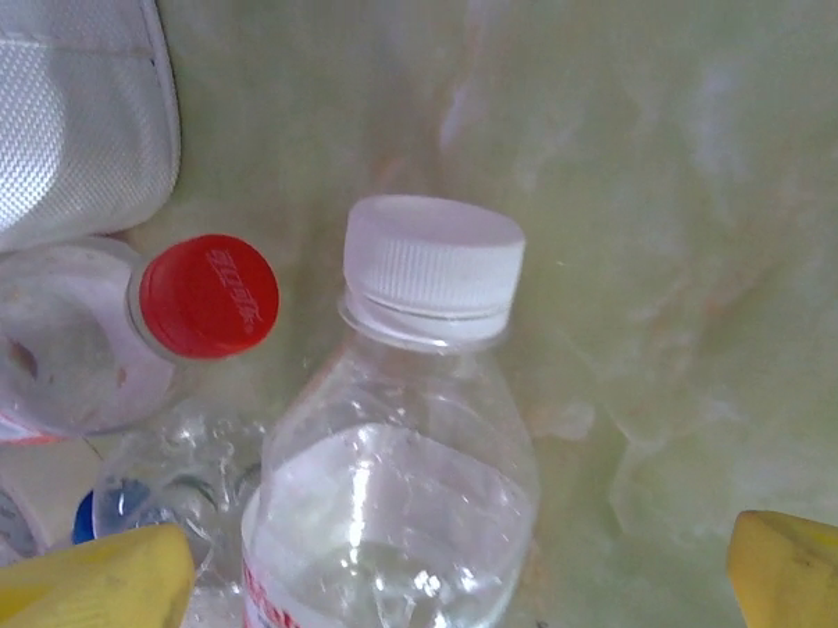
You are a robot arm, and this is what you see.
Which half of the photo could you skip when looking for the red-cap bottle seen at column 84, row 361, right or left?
right
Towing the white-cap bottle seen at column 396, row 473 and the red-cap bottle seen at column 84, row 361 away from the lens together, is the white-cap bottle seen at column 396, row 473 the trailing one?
yes
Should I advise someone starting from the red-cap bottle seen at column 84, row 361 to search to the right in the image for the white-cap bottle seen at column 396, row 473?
yes
